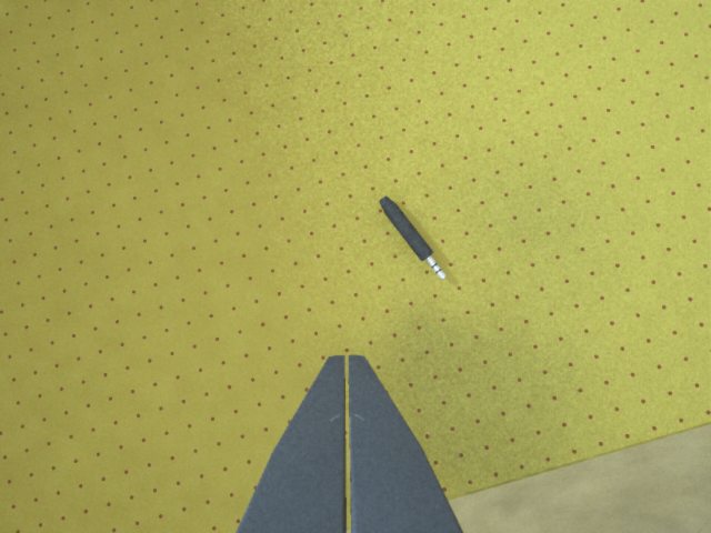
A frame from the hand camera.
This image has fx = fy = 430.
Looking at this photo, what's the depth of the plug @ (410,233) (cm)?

22.4 centimetres or so.

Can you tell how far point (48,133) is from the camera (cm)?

26.1 centimetres or so.

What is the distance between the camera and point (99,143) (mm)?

I'd estimate 256 millimetres.

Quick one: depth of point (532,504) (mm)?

Estimated at 409 millimetres.

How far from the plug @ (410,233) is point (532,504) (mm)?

Just about 335 millimetres.

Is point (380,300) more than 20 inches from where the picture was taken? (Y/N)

N

